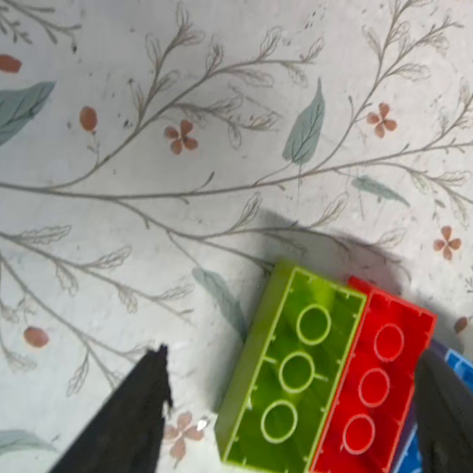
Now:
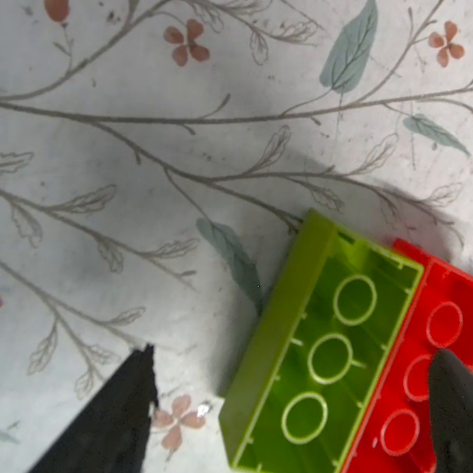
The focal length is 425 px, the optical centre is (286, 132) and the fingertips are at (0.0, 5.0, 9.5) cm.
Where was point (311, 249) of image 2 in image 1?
[278, 286]
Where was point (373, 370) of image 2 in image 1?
[331, 381]
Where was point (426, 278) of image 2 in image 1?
[368, 305]
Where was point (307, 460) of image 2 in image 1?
[283, 457]
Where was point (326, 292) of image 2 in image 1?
[290, 319]
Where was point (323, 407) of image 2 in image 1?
[293, 412]
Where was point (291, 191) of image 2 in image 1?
[265, 243]
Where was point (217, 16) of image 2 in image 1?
[203, 116]
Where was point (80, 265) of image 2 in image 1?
[105, 308]
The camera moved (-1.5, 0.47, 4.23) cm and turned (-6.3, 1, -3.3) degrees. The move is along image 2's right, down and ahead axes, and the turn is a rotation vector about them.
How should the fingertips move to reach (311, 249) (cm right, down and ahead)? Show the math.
Same point in image 1: (278, 286)
Lens distortion: small
Corrected for the turn = (278, 286) rotated by (6.3, -1, 3.3) degrees = (264, 234)
Shift in x = 264 - 311 = -47 px
Pixels from centre = 264 - 286 = -22 px
Depth = (focal length * move right - pixels from centre * move ahead) / shift = (425 * (-1.5) - (-22) * 4.23) / (-47) = (-637.5 - (-93.06)) / (-47) = -544.44 / (-47) = 11.6 cm
Right of the camera: about 0.7 cm
Down from the camera: about 3.0 cm
From the fingertips = (right, down, depth) - fingertips = (0.7, 3.0, 11.6) - (0.0, 5.0, 9.5) = (0.7, -2.0, 2.1) cm
Between the fingers? no
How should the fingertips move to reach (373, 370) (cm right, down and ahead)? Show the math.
Same point in image 1: (331, 381)
Lens distortion: small
Corrected for the turn = (331, 381) rotated by (6.3, -1, 3.3) degrees = (309, 323)
Shift in x = 309 - 373 = -64 px
Pixels from centre = 309 - 286 = 23 px
Depth = (focal length * move right - pixels from centre * move ahead) / shift = (425 * (-1.5) - 23 * 4.23) / (-64) = (-637.5 - 97.29) / (-64) = -734.79 / (-64) = 11.5 cm
Right of the camera: about 2.3 cm
Down from the camera: about 6.0 cm
From the fingertips = (right, down, depth) - fingertips = (2.3, 6.0, 11.5) - (0.0, 5.0, 9.5) = (2.3, 1.0, 2.0) cm
Between the fingers? maybe
